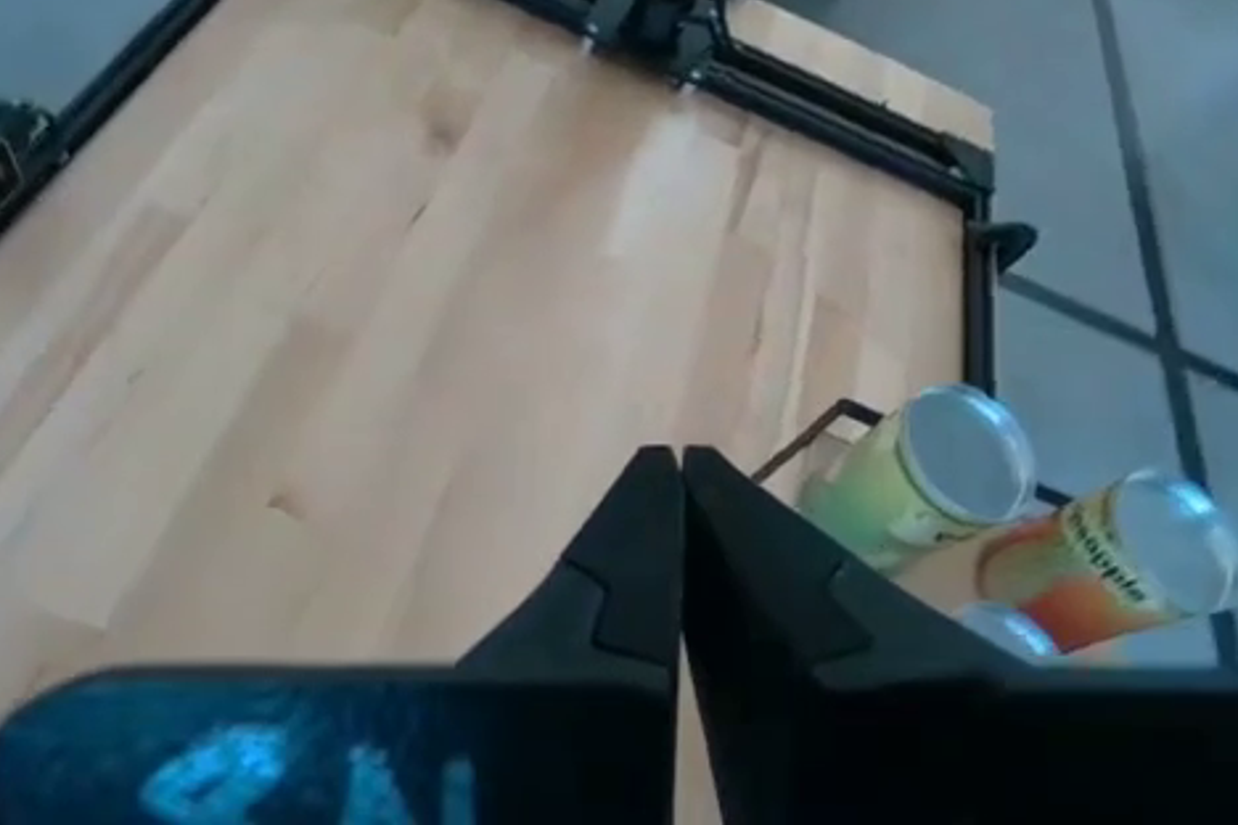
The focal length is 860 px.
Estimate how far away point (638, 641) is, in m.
0.060
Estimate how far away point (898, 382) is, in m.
0.727
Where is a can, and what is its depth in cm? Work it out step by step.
Pixel: (1114, 569)
Opposite edges: (1089, 496), (1126, 634)
Span in pixels = sqrt((1126 - 1089)**2 + (634 - 496)**2) = 143 px
True span ~ 6.5 cm
Distance = focal length * true span / span in pixels = 860 * 6.5 / 143 = 39.1 cm
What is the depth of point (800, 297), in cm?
74.5
